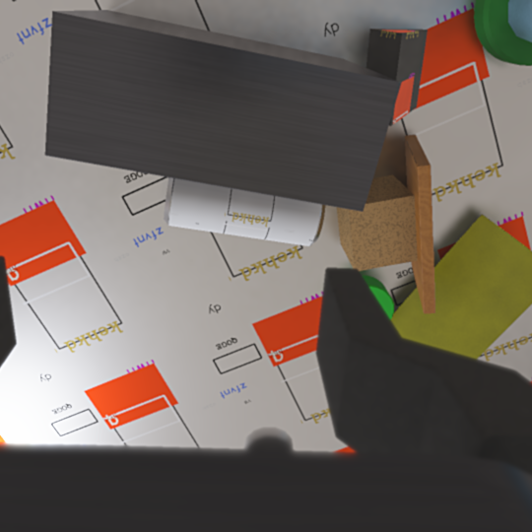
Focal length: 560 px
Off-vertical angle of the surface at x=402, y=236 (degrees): 90
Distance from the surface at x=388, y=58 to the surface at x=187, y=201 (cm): 18.8
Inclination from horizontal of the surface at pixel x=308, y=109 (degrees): 0
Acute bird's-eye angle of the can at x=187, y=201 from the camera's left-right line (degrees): 11
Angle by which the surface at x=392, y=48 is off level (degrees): 90
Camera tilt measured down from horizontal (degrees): 65
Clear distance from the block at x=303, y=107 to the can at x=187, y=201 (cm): 2.6
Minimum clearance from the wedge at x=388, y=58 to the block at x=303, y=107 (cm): 2.0
